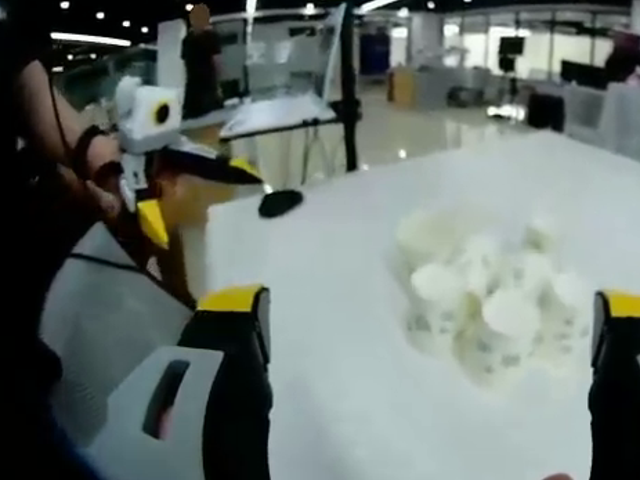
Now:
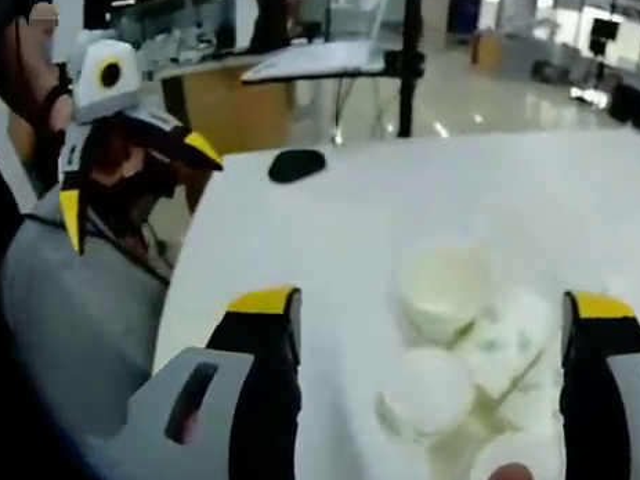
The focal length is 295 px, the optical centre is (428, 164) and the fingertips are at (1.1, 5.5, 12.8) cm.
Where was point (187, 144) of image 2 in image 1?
[233, 167]
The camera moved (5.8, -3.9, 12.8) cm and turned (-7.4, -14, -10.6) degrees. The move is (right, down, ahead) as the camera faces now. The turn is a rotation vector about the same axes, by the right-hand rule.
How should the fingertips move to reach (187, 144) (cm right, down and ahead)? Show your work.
Same point in image 1: (233, 167)
Lens distortion: too large to triangulate
Depth by eye ≈ 20.0 cm
Right of the camera ≈ -21.9 cm
Down from the camera ≈ -1.8 cm
Offset = (right, down, depth) − fingertips = (-21.9, -1.8, 20.0) − (1.1, 5.5, 12.8) = (-23.0, -7.3, 7.2) cm
If I closed now, would that point be between the fingertips? no
